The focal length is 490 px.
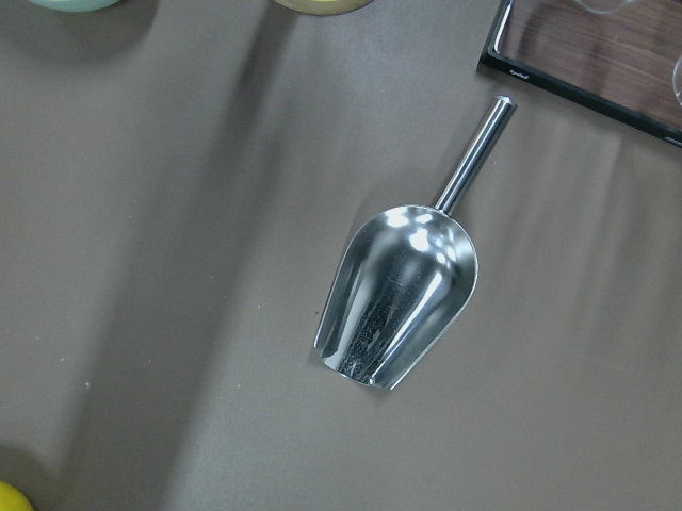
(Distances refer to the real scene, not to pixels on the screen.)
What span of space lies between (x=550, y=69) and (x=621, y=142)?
3.43 inches

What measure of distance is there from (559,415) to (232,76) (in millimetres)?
383

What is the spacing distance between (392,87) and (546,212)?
163 mm

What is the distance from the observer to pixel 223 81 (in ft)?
1.272

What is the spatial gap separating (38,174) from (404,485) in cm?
37.5

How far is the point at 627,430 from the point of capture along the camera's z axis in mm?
413

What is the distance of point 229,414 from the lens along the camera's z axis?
38.5 centimetres

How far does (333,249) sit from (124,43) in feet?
0.749

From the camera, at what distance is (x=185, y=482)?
381 millimetres

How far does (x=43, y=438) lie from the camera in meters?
0.372

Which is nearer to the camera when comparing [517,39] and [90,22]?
[90,22]

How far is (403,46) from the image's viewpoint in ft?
1.316

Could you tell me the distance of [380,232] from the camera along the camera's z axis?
0.364 meters

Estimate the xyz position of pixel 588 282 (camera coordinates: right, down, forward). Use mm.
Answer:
(206, 24, 412)

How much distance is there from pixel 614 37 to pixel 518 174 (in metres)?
0.141

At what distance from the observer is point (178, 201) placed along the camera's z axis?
15.10 inches

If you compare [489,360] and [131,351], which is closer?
[131,351]

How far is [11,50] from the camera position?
1.227 ft

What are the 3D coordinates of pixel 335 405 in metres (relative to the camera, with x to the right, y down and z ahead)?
(-0.006, 0.121, 0.392)

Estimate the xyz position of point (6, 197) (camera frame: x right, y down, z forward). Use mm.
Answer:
(-254, -43, 372)
